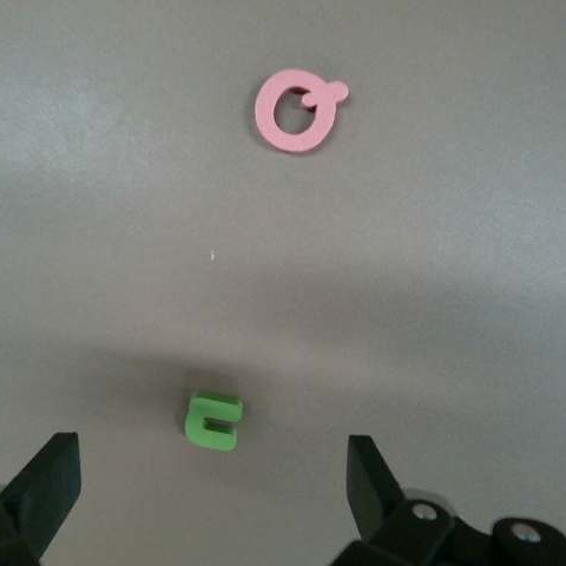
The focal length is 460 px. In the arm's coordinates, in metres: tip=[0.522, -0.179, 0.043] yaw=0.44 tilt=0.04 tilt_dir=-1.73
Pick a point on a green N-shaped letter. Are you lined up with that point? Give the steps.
Green N-shaped letter: pixel (208, 407)
Spot straight below the gripper: (221, 413)
Offset right in the picture: about -0.006 m
Offset up in the picture: about 0.003 m
Picture right, in the arm's axes = (cos(yaw), sin(yaw)) = (cos(0.44), sin(0.44)) = (0.905, 0.426)
Picture up, in the arm's axes = (-sin(yaw), cos(yaw)) = (-0.426, 0.905)
Move = offset right * picture right + offset up * picture up = -0.006 * (0.905, 0.426) + 0.003 * (-0.426, 0.905) = (-0.007, 0.000) m
Target = tip + move = (0.522, -0.179) + (-0.007, 0.000) = (0.515, -0.179) m
Distance to move = sqrt((-0.007)^2 + 0.000^2) = 0.007 m
Lined up (within 0.02 m)? 0.007 < 0.02, so yes
